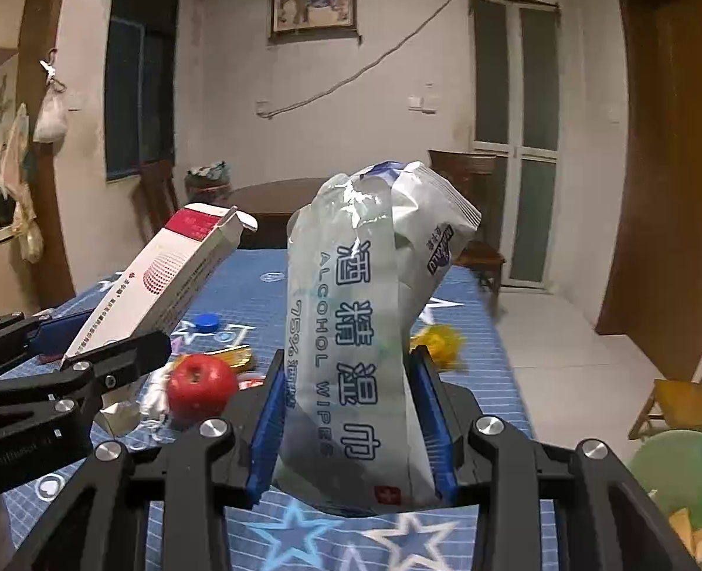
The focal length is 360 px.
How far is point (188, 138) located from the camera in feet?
6.245

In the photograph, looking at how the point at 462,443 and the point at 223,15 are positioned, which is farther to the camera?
the point at 223,15

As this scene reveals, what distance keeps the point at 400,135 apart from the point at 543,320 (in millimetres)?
1257

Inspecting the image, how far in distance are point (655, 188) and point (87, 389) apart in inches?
77.09

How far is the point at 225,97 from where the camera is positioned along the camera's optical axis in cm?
184.0

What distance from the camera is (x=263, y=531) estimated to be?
18.7cm

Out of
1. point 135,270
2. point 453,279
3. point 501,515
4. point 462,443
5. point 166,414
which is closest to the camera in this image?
point 501,515

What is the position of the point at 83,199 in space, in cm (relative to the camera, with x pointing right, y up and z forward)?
(-109.2, 34.2, 113.8)

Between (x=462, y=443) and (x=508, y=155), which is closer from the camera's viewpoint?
(x=462, y=443)

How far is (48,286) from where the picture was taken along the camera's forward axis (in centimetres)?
110.0

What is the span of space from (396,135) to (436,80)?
0.387 metres

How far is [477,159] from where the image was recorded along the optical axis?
1.656 m

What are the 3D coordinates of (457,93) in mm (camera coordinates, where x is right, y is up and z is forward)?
(574, 1035, 1684)

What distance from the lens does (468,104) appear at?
1699mm

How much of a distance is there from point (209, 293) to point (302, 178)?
58.47 inches

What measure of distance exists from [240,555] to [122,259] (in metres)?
1.644

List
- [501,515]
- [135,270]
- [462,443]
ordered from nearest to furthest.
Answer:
[501,515], [462,443], [135,270]

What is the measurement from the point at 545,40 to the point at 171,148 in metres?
2.321

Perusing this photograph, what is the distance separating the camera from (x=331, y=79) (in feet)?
5.703

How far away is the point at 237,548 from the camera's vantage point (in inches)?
6.78

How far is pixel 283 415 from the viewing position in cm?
9.4

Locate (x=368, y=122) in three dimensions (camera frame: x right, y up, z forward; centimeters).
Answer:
(9.5, 87.8, 180.1)

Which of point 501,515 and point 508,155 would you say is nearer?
point 501,515
